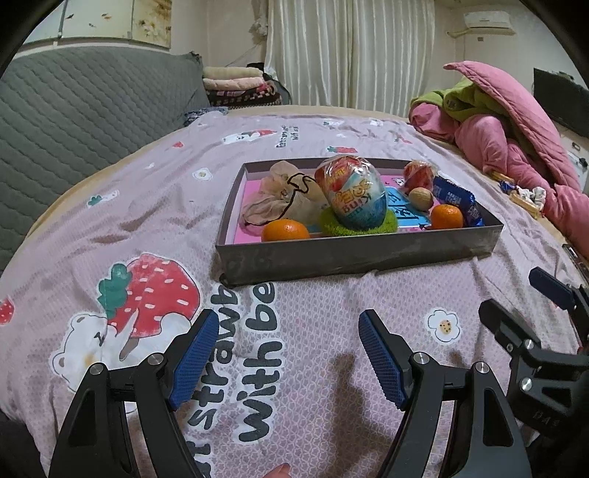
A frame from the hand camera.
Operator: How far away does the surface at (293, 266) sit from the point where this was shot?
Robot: 171 mm
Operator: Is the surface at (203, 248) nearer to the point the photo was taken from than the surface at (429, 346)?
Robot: no
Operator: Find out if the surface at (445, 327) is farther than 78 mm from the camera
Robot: yes
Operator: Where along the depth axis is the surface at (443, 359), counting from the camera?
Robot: 119 mm
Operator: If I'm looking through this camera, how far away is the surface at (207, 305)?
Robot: 156 mm
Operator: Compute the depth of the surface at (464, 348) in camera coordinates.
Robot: 122 mm
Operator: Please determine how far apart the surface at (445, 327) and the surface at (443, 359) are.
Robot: 29 mm
